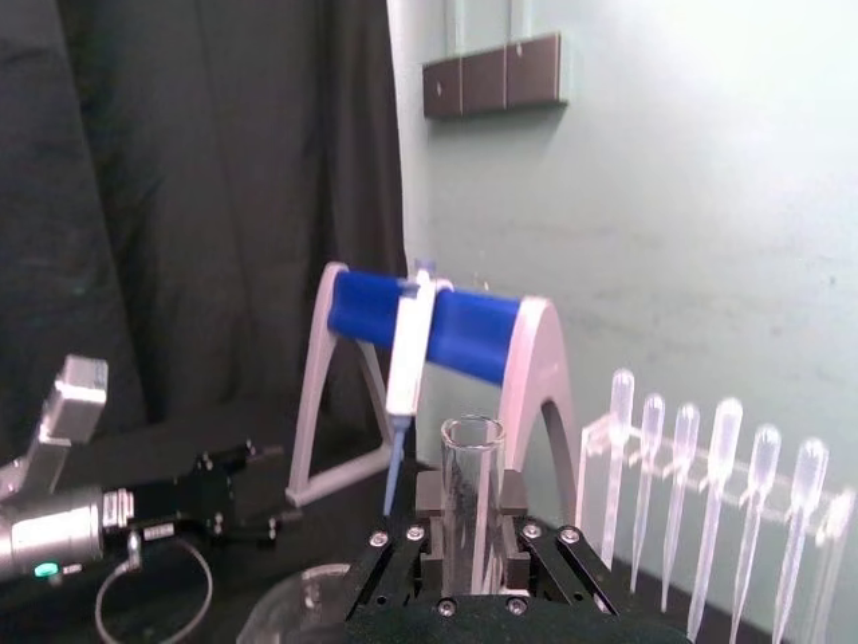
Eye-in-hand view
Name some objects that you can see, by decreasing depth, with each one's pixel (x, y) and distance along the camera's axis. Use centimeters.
1. brown wall switch: [443, 90], 87.6 cm
2. brown wall switch: [484, 74], 81.4 cm
3. black curtain: [180, 180], 79.1 cm
4. brown wall switch: [536, 69], 75.4 cm
5. plastic transfer pipette: [416, 305], 45.8 cm
6. white micropipette: [652, 424], 36.1 cm
7. white micropipette: [728, 416], 31.5 cm
8. white micropipette: [762, 472], 31.2 cm
9. clear glass beaker: [467, 553], 12.5 cm

